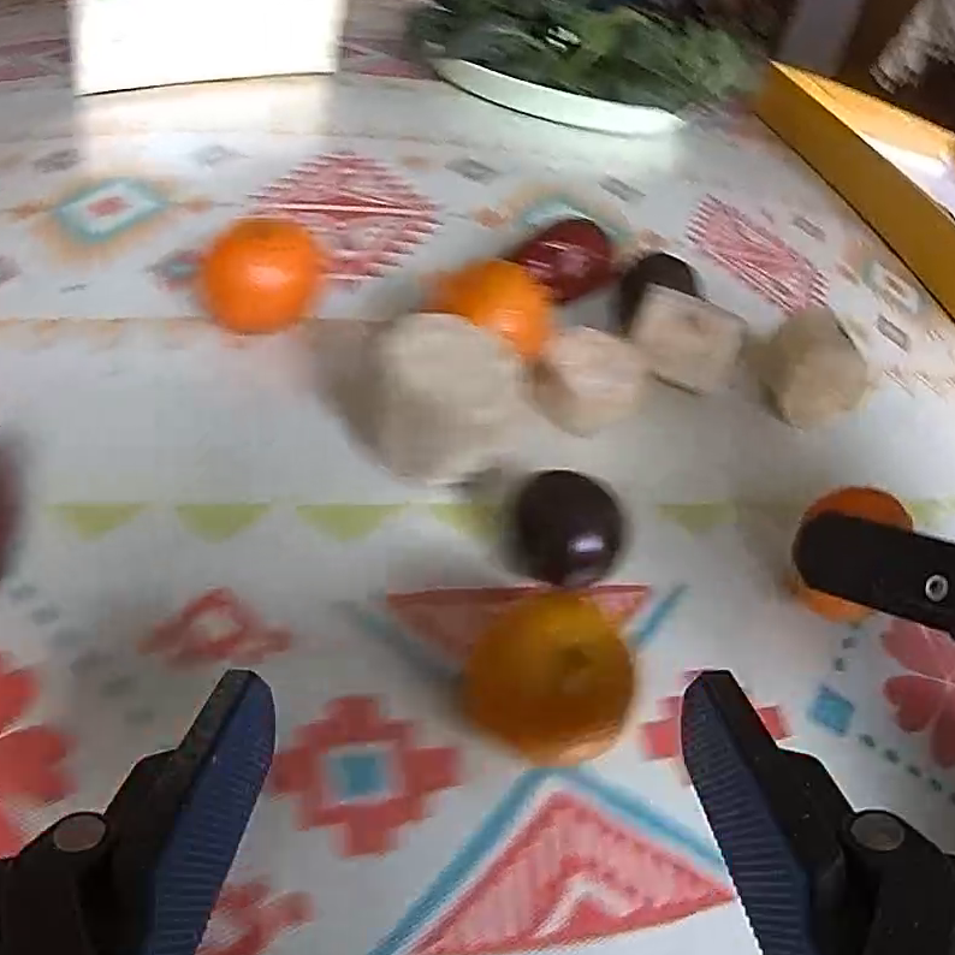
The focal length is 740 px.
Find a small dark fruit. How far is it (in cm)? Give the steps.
Position in the image: (565, 520)
Opposite edges: (509, 529), (624, 529)
Apparent size = 624 - 509 = 115 px
True size ≈ 2.6 cm
Depth = focal length × true size / apparent size = 740 × 2.6 / 115 = 16.7 cm
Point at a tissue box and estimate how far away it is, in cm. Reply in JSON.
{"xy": [137, 31], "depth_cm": 28.9}
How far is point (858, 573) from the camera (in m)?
0.143
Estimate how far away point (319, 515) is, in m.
0.174
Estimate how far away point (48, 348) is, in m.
0.191
